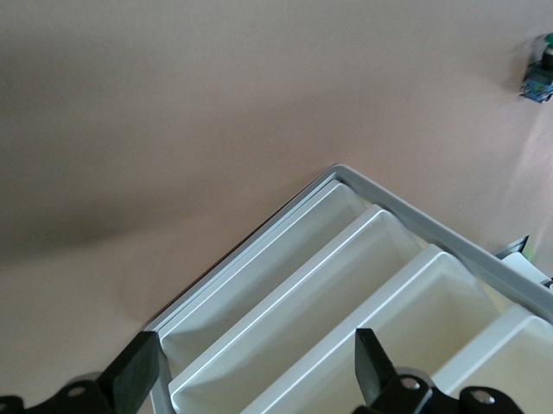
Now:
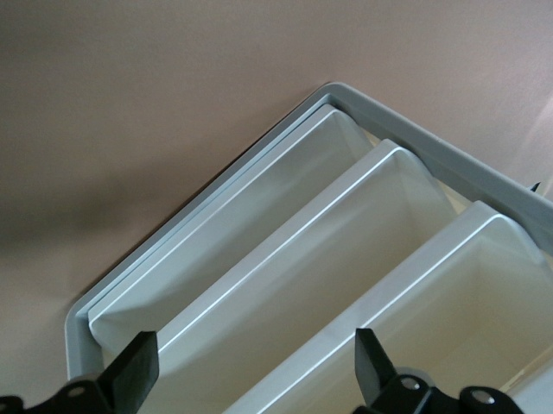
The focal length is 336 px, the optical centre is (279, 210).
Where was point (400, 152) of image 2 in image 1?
[384, 213]
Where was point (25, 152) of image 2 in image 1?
[140, 214]
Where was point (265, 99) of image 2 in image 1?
[291, 177]
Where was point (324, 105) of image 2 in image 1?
[332, 180]
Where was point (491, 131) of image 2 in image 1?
[470, 193]
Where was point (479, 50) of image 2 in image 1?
[447, 136]
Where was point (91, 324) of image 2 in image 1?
[161, 341]
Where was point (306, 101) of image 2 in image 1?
[319, 177]
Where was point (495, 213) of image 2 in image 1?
[440, 251]
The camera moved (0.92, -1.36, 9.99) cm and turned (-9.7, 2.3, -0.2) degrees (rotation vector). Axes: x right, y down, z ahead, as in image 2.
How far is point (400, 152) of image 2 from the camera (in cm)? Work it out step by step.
In image 1: (384, 213)
Lens distortion: small
Without the rotation = (384, 213) rotated by (9.7, -2.3, 0.2) degrees = (371, 156)
Disparity in x = 371 - 400 = -29 px
Pixels from centre = 371 - 279 = 92 px
Depth = (focal length * move right - pixels from centre * move ahead) / disparity = (336 * 0.92 - 92 * 9.99) / (-29) = (309.12 - 919.08) / (-29) = -609.96 / (-29) = 21.0 cm
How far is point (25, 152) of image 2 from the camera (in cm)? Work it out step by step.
In image 1: (140, 214)
Lens distortion: small
Without the rotation = (140, 214) rotated by (9.7, -2.3, 0.2) degrees = (122, 156)
Disparity in x = 122 - 25 = 97 px
Pixels from centre = 122 - 279 = -157 px
Depth = (focal length * move right - pixels from centre * move ahead) / disparity = (336 * 0.92 - (-157) * 9.99) / 97 = (309.12 - (-1568.43)) / 97 = 1877.55 / 97 = 19.4 cm
